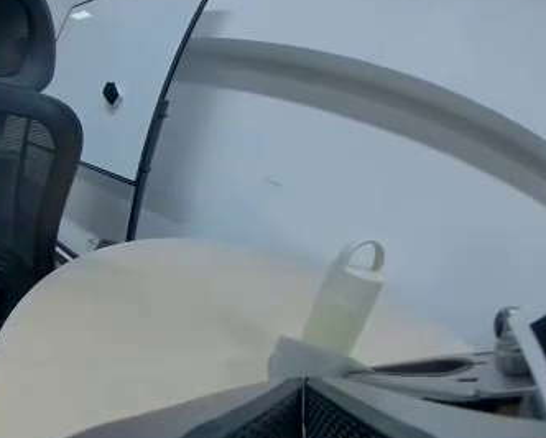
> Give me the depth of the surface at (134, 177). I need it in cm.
88.1 centimeters.
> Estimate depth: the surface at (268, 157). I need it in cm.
100.5 centimeters.
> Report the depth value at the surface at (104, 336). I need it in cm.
25.3 centimeters.
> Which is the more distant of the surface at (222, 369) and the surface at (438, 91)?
The surface at (438, 91).
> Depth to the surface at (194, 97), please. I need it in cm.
112.9 centimeters.
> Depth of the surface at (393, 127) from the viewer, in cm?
82.9 centimeters.
